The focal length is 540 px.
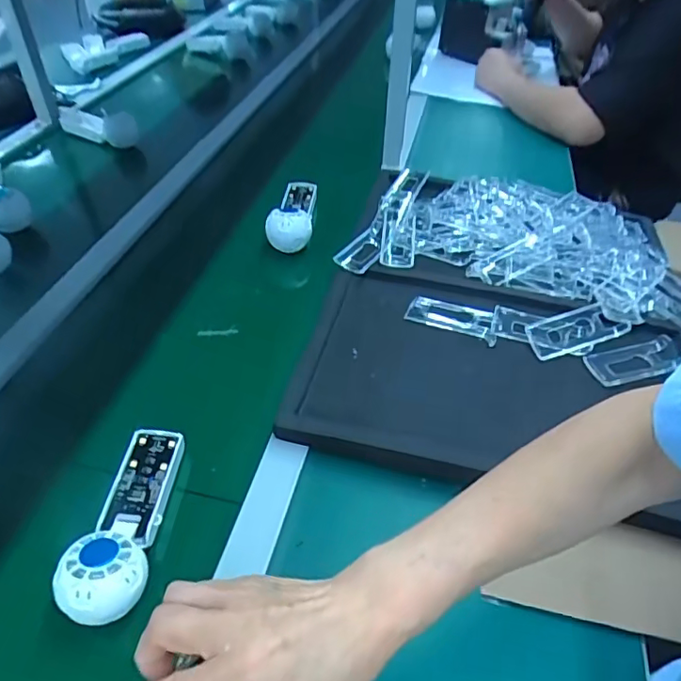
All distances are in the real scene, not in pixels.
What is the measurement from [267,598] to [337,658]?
0.151 feet

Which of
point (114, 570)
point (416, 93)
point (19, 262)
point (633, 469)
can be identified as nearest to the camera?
point (633, 469)

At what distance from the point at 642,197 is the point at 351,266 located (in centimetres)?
102.3

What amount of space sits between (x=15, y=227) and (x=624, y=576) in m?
0.88

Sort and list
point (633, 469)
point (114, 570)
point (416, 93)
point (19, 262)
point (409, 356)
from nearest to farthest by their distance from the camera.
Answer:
point (633, 469) < point (114, 570) < point (409, 356) < point (19, 262) < point (416, 93)

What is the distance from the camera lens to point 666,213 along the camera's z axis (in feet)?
4.58

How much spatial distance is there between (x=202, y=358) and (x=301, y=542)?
10.57 inches

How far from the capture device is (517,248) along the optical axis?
71.7cm

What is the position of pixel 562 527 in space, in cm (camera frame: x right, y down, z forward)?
(12.6, 10.6, 30.9)

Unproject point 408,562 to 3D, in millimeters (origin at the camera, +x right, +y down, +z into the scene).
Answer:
(38, 123, 301)

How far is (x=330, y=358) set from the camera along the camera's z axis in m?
0.61

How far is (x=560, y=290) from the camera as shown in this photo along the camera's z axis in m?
0.69

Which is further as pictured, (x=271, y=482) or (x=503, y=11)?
(x=503, y=11)

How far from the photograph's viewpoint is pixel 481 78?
127.0 cm

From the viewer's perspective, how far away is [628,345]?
0.62 m

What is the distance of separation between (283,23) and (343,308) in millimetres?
1937

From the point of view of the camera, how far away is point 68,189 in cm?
122.1

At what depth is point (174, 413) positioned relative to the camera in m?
0.68

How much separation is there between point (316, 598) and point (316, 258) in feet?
1.95

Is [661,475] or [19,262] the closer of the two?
[661,475]

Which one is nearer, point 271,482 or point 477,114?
point 271,482

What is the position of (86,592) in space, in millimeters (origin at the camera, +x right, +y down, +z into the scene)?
(-181, 179, 386)

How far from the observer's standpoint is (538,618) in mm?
425
